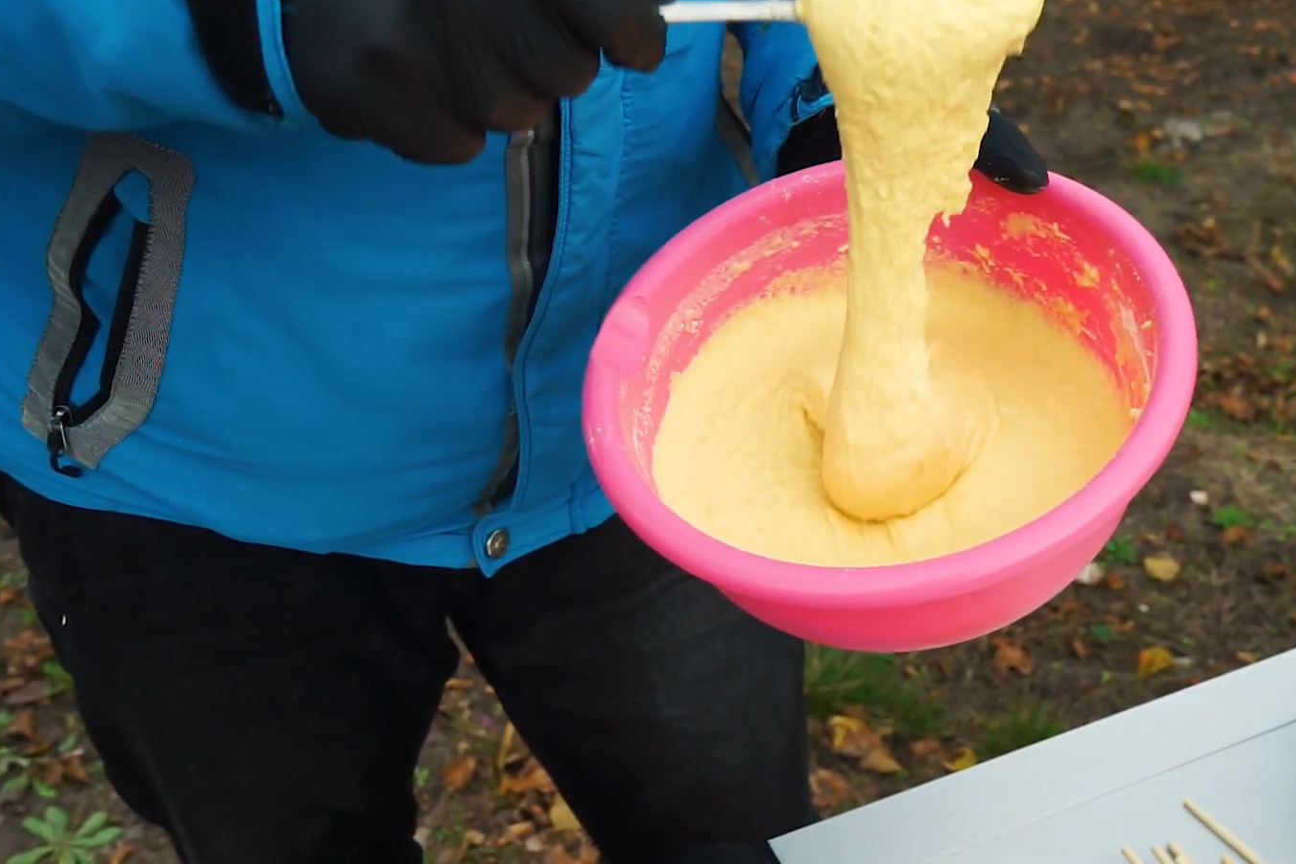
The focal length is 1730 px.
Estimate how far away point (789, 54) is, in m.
0.879
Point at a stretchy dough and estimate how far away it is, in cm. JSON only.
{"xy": [900, 336], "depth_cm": 81.0}
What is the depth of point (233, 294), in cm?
78.2
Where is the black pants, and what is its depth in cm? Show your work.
Position in the image: (367, 674)
Edges: (52, 637), (800, 732)
Size in pixels = sqrt((800 - 52)^2 + (732 - 637)^2) = 754 px
Actual size ≈ 40.8 cm
Depth = focal length * actual size / size in pixels = 1730 * 40.8 / 754 = 93.6 cm
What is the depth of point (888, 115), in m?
0.747
